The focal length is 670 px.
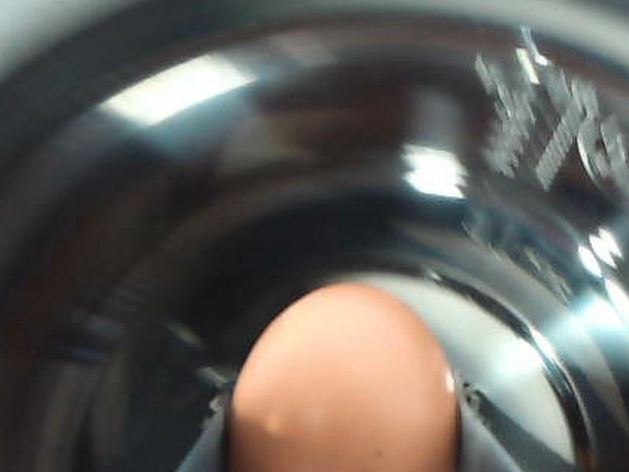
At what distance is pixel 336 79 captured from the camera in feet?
0.55

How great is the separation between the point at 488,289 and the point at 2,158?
0.16 m

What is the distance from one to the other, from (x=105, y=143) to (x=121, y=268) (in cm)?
4.5

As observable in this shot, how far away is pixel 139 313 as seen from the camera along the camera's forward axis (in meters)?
0.21

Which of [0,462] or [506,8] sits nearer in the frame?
[506,8]

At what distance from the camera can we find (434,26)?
0.15 metres

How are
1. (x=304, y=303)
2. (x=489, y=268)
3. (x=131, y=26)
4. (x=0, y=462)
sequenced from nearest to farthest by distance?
(x=304, y=303) < (x=131, y=26) < (x=0, y=462) < (x=489, y=268)

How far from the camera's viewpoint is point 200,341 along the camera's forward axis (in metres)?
0.23

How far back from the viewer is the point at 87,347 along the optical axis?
0.667 ft

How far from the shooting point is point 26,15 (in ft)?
1.10

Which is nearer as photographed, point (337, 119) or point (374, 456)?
point (374, 456)

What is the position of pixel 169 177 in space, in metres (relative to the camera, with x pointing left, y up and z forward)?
(0.040, 0.016, 0.189)

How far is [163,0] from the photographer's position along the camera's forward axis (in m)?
0.16

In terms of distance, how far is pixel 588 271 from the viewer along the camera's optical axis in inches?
7.47

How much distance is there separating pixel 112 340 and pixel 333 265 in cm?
7.8

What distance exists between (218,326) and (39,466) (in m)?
0.07

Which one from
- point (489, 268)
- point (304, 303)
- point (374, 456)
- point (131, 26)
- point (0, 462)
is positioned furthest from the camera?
point (489, 268)

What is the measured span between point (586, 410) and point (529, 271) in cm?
4.8

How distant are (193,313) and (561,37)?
0.471 ft

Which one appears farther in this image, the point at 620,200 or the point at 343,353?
the point at 620,200

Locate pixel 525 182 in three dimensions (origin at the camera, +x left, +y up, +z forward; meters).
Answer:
(-0.056, 0.014, 0.178)

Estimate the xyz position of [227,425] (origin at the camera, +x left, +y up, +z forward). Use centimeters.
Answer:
(1.5, -3.3, 11.7)

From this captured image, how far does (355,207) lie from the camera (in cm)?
21.9
